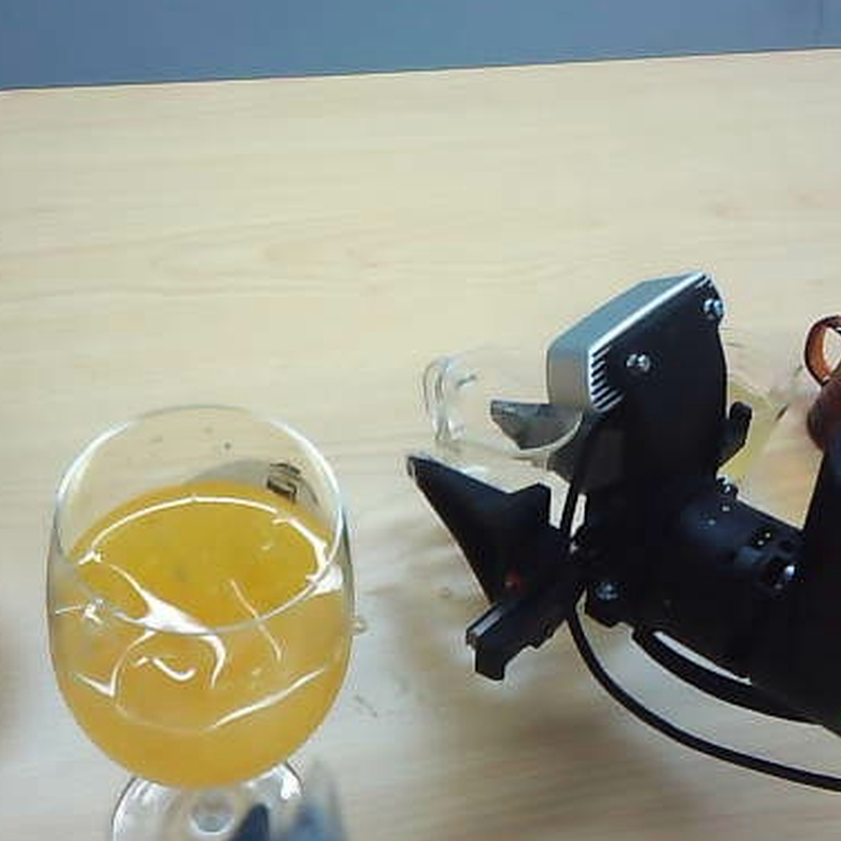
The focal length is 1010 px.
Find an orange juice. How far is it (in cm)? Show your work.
Position in the image: (197, 601)
Edge pixels: (199, 480), (199, 786)
Span in the image = 786 - 480 = 306 px
Physical span ≈ 7.5 cm
Depth = focal length * physical span / span in the image = 1010 * 7.5 / 306 = 24.8 cm
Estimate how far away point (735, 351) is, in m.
0.585
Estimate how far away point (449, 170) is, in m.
0.678
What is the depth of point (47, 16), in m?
1.676
